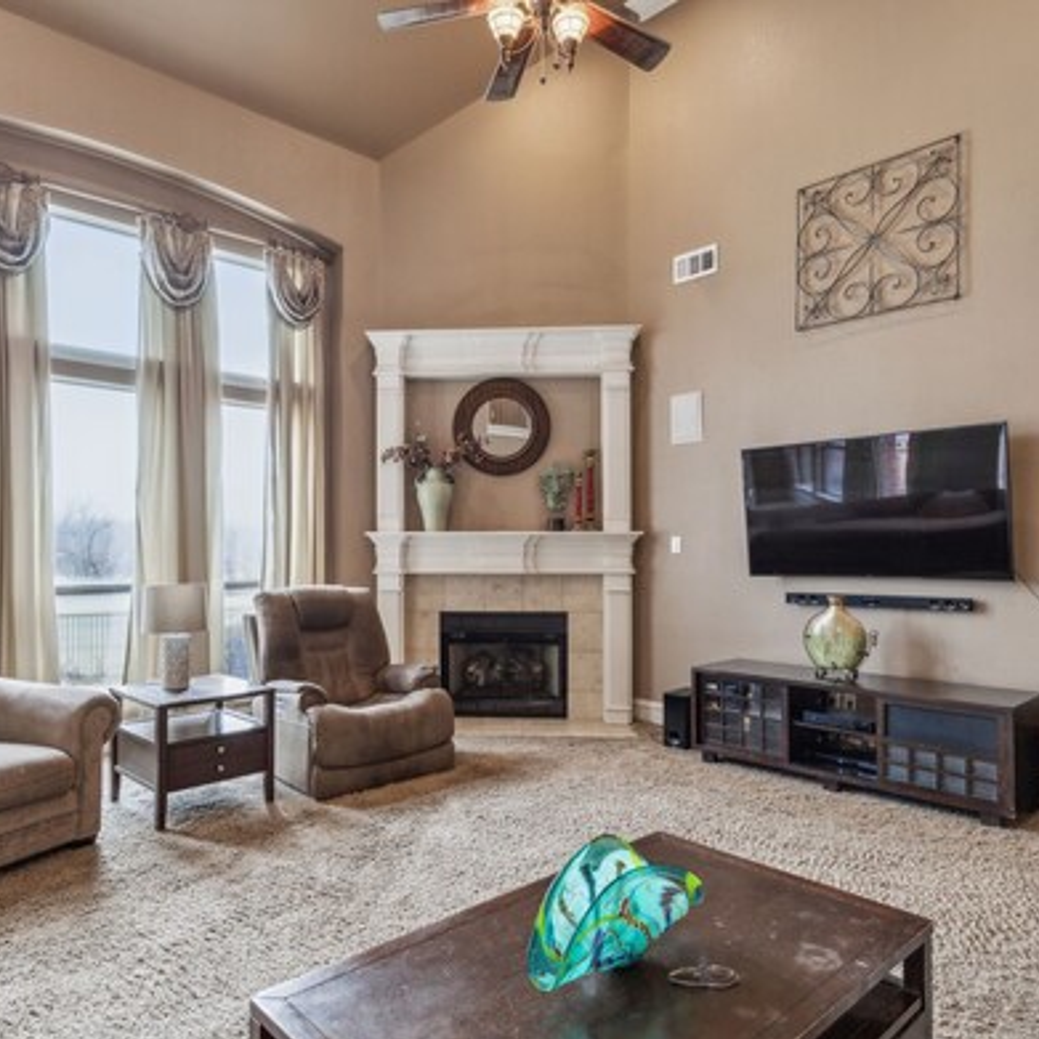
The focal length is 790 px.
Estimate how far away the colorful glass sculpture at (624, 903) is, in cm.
143.3
